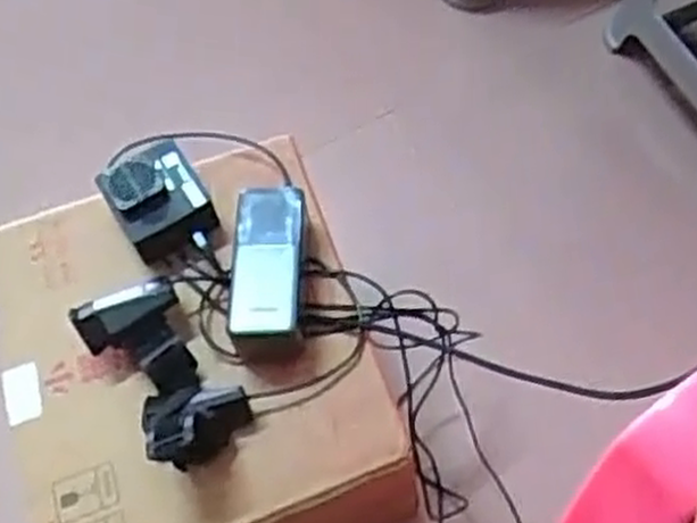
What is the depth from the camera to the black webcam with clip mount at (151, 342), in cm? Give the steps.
Edge pixels: (115, 292), (211, 461)
Physical size across the view ~ 14.6 cm
Size in the image = sqrt((211 - 115)**2 + (461 - 292)**2) = 194 px
Focal length ~ 880 px
Distance from the camera = focal length * physical size / size in the image = 880 * 14.6 / 194 = 66.2 cm
